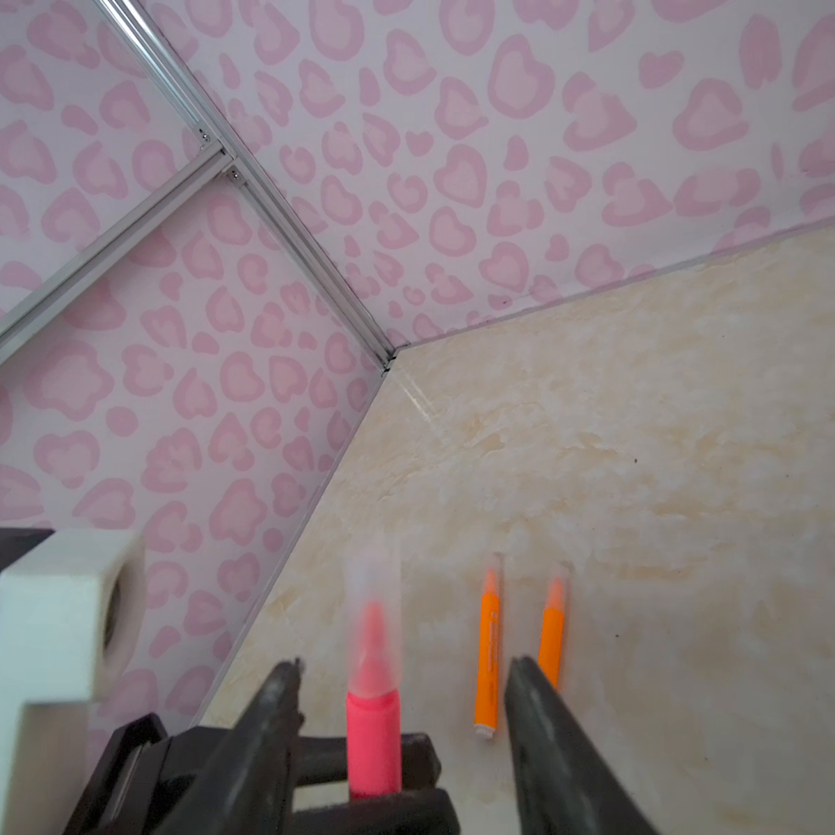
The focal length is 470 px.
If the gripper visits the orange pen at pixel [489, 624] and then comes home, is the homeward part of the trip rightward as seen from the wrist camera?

no

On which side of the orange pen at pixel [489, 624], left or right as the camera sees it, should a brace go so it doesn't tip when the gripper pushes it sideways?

right

